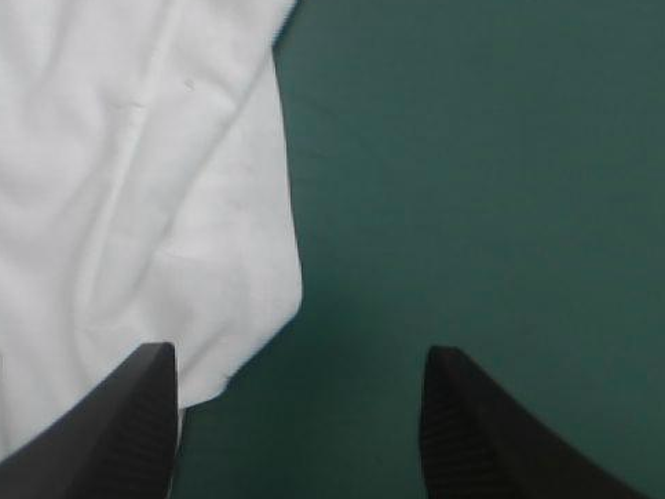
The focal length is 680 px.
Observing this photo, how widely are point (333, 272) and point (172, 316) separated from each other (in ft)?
0.207

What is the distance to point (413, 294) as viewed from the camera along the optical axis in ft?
0.870

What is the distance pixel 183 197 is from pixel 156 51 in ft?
0.193

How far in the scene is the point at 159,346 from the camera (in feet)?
0.379

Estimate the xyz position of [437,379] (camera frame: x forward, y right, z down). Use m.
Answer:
(0.112, 0.017, 0.021)

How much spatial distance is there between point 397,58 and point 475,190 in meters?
0.061

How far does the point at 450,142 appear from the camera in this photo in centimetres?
27.0

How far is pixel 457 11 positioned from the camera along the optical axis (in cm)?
27.4

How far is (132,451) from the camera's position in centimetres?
9.4

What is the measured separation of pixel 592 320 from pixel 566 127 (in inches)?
2.98

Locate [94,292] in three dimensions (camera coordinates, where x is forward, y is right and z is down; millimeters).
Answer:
(245, -87, 16)

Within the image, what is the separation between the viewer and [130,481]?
9.3 cm

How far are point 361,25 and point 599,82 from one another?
0.097 metres

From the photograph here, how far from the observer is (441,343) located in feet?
0.871

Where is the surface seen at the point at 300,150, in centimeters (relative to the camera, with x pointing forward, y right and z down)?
(26.4, -1.2, -3.9)

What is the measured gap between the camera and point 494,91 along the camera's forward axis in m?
0.273

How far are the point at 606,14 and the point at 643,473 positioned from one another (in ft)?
0.584

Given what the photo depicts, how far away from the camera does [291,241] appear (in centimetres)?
26.0
